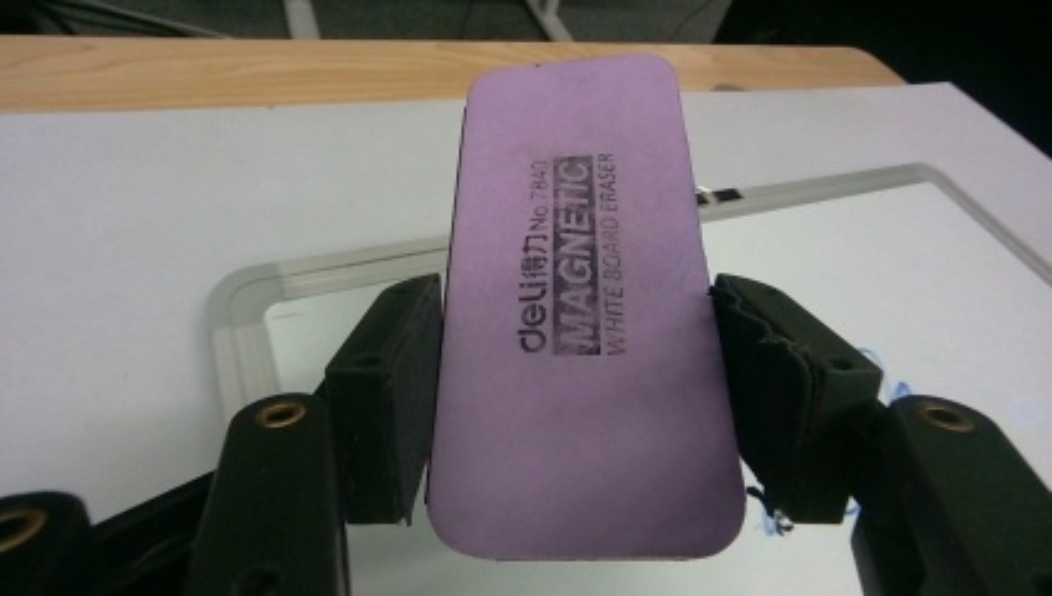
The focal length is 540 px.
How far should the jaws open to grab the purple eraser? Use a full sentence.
From the image, the width of the purple eraser is estimated at 4.7 centimetres.
